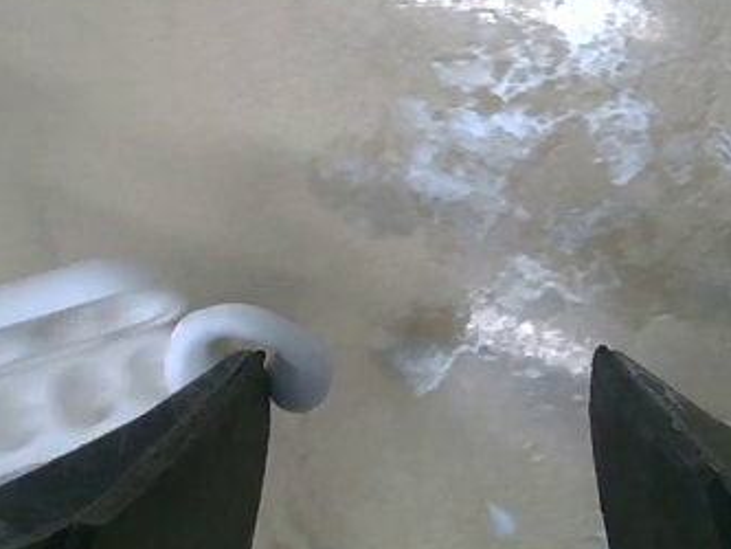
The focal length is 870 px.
I need to know which of the spot at (275,3) and the spot at (64,130) is farther from the camera.
a: the spot at (64,130)
b: the spot at (275,3)
a
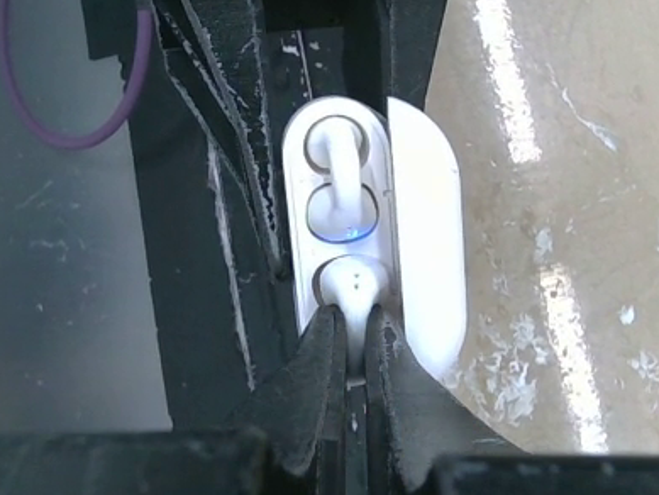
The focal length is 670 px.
I need to know which of the spot at (465,446) and the spot at (199,194) is farther from the camera.
a: the spot at (465,446)
b: the spot at (199,194)
b
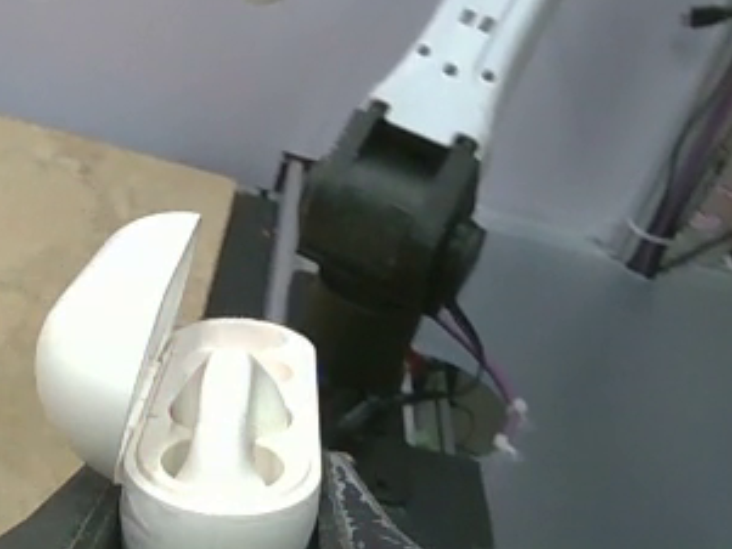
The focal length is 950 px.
I need to know which of the spot at (667,394) and the spot at (30,353) is farther from the camera.
a: the spot at (30,353)
b: the spot at (667,394)
b
